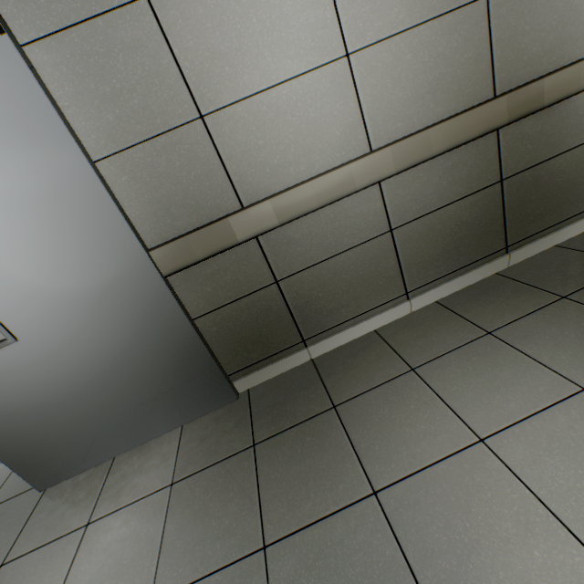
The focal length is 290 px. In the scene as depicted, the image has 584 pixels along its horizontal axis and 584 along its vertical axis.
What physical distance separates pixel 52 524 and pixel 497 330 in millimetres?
2823

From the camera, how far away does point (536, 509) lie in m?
0.98

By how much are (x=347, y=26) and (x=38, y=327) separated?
2247 millimetres

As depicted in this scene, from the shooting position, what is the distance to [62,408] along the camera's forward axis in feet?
5.85

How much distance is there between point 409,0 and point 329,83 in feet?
1.79

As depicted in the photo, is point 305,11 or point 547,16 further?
point 547,16

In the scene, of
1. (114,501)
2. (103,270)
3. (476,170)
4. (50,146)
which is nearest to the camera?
(50,146)

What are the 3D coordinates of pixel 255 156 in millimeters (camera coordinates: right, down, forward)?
(-196, -735, 1584)

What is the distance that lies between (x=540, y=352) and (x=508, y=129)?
1.37 meters

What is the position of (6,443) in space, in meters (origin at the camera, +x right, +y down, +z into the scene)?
(-1.75, 0.93, 1.79)

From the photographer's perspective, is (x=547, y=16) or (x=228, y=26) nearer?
(x=228, y=26)

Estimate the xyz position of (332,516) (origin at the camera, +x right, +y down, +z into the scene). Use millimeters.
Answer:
(166, 919, 1192)

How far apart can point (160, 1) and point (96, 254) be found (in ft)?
3.90

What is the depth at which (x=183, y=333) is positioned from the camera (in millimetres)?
1770

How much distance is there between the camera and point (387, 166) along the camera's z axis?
1695 millimetres

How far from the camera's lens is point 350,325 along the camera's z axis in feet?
6.88

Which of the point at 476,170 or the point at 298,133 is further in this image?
the point at 476,170

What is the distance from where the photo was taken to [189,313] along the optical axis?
5.98ft

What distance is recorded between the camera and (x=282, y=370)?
2.09 metres

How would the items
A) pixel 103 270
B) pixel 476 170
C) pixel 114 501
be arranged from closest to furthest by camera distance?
pixel 103 270, pixel 114 501, pixel 476 170

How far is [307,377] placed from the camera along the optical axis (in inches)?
77.2

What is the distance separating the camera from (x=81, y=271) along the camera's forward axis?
5.02 feet

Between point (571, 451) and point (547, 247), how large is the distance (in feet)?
5.50
